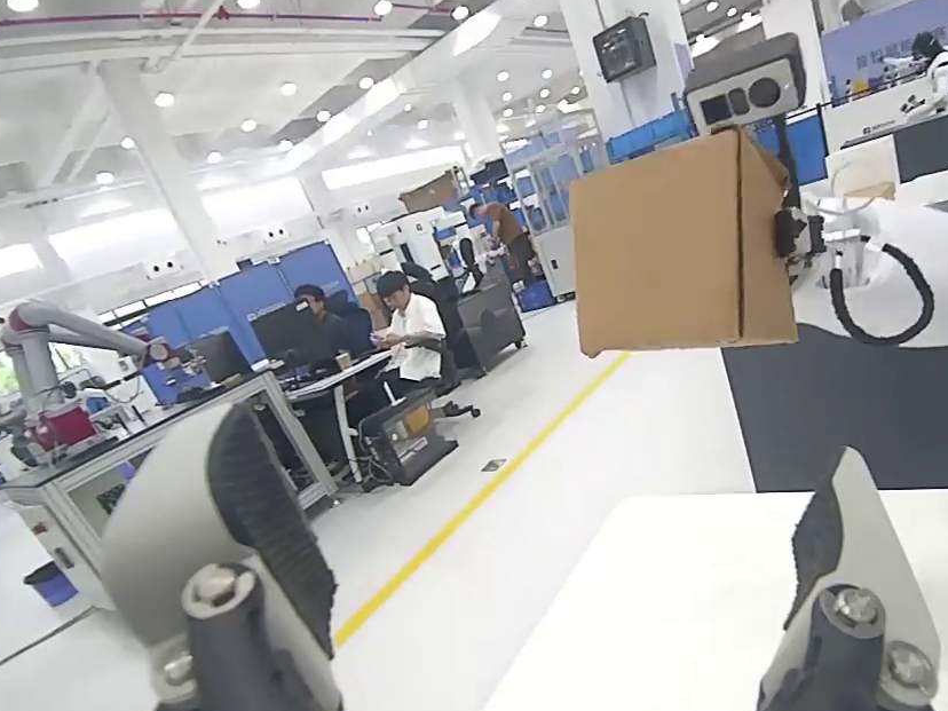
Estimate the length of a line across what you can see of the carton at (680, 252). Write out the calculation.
True size ≈ 8.0 cm
Edge pixels: (672, 145), (688, 348)
Size in the image = √((688 - 672)² + (348 - 145)²) = 204 px
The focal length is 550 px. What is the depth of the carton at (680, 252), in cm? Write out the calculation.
Depth = focal length × true size / size in the image = 550 × 8.0 / 204 = 21.6 cm
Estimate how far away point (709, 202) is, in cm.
20.9
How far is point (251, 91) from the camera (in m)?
6.037
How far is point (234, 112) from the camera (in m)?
6.026
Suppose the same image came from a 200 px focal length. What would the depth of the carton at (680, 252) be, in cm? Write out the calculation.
Depth = focal length × true size / size in the image = 200 × 8.0 / 204 = 7.8 cm
